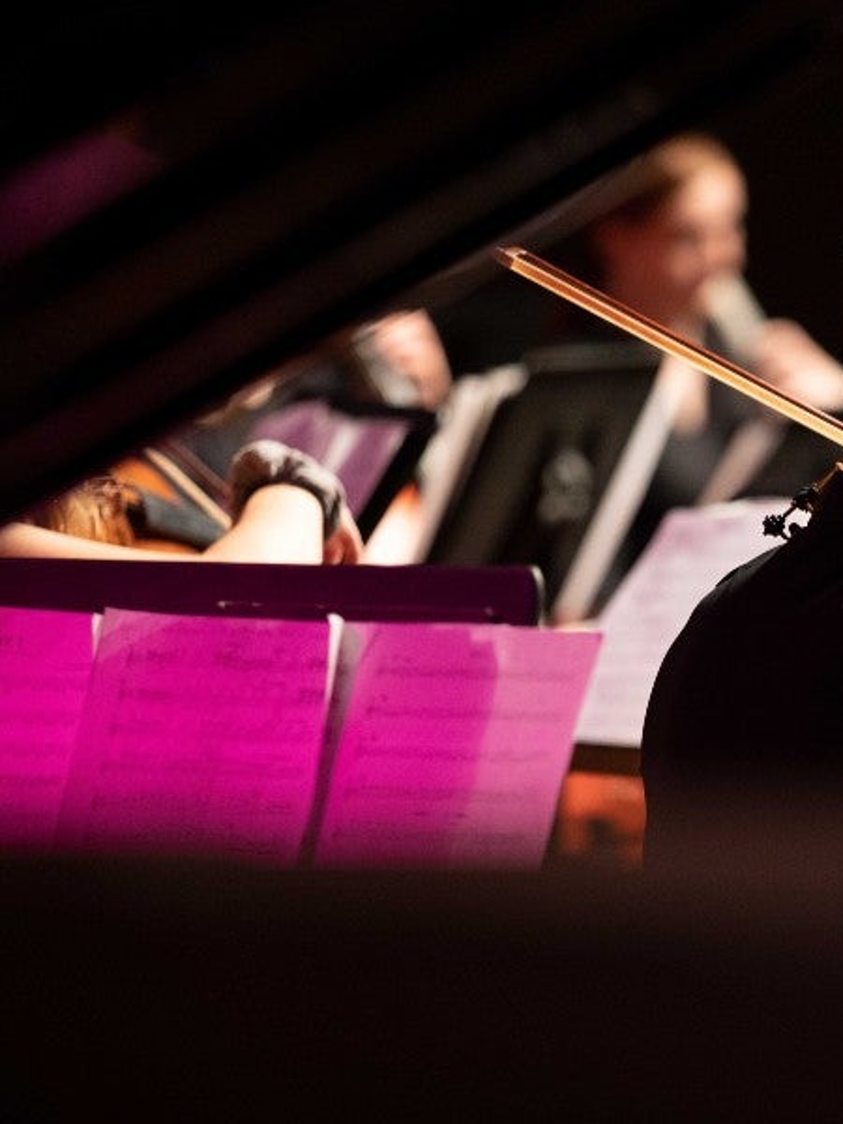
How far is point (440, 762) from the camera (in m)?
7.541
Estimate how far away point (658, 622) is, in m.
8.025
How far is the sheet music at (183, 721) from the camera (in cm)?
750.4
